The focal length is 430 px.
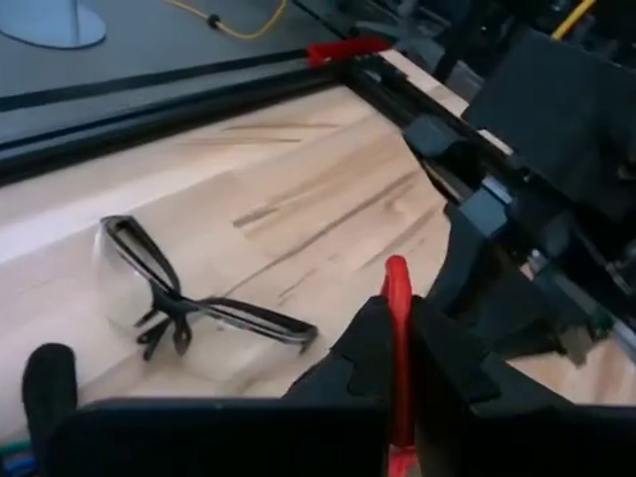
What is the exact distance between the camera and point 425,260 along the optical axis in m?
0.362

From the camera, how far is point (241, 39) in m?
2.402

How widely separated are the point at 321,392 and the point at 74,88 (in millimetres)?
1941

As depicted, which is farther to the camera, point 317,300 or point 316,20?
point 316,20

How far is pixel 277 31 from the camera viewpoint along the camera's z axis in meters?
2.616

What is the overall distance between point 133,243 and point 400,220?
22.1 centimetres

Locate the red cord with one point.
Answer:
[398, 298]

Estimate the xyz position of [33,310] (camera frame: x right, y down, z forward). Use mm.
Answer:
(-149, 38, 234)

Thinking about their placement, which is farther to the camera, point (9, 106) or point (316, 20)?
point (316, 20)

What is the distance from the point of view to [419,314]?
0.090 m

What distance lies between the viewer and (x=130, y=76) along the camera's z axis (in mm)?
1848

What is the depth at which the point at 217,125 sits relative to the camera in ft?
1.277

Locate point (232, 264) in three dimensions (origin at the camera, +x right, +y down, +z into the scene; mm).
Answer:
(-57, 18, 295)

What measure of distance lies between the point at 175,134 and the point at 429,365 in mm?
338

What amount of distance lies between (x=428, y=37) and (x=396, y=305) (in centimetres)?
274.0

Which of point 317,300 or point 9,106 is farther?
point 9,106

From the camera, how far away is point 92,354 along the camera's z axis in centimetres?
22.8

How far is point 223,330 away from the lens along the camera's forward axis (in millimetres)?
261
